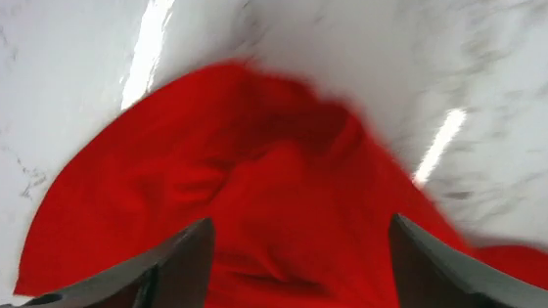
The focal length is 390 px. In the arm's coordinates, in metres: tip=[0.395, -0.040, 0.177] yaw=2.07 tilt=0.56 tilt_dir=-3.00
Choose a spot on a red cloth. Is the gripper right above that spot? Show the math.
Red cloth: at (234, 145)
Going straight down, the gripper lands at: (260, 135)
Offset right in the picture: about -0.019 m
Offset up in the picture: about -0.006 m
Picture right, in the arm's axes = (cos(yaw), sin(yaw)) = (cos(2.07), sin(2.07)) = (-0.479, 0.878)
Picture up, in the arm's axes = (-sin(yaw), cos(yaw)) = (-0.878, -0.479)
Move = offset right * picture right + offset up * picture up = -0.019 * (-0.479, 0.878) + (-0.006) * (-0.878, -0.479) = (0.014, -0.014) m
New position = tip + move = (0.395, -0.040) + (0.014, -0.014) = (0.409, -0.054) m
Length of the move = sqrt(0.014^2 + (-0.014)^2) = 0.01980 m
Lined up (within 0.02 m)? 0.01980 < 0.02, so yes
